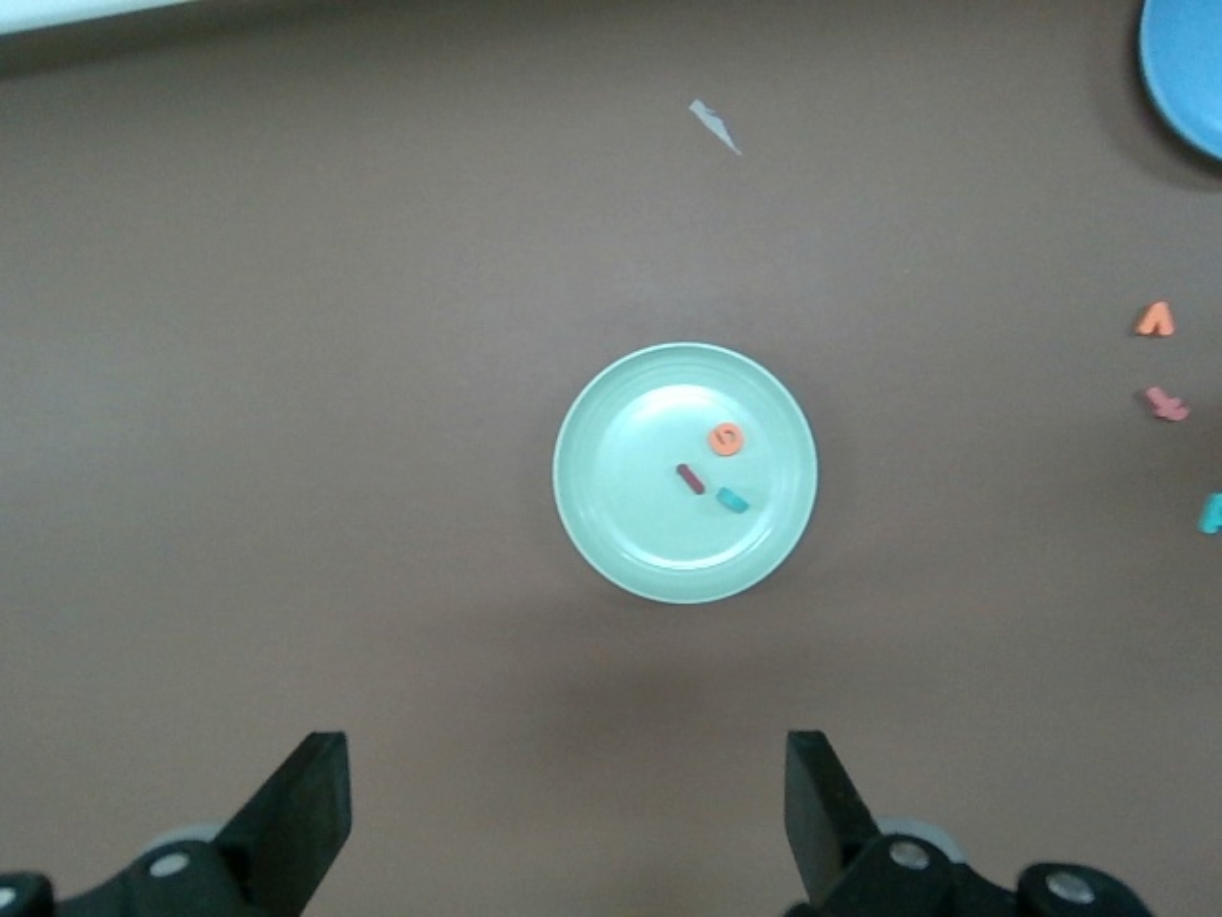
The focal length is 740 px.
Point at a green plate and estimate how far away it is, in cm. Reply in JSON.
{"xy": [669, 543], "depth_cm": 58.0}
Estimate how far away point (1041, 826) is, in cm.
58.2
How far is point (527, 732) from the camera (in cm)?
60.5
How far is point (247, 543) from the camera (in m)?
0.61
